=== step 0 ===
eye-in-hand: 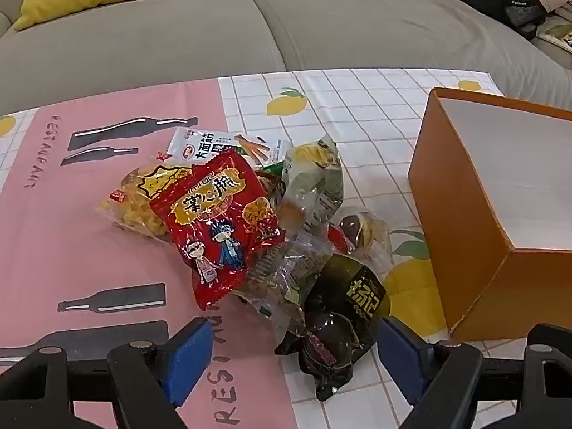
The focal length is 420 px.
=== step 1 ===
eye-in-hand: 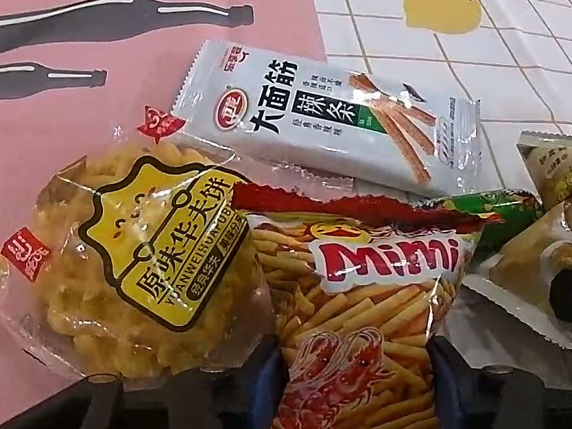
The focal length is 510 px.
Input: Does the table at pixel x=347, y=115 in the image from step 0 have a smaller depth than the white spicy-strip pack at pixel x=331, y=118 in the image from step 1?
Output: No.
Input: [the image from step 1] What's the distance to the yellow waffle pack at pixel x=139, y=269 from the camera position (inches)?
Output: 5.6 inches.
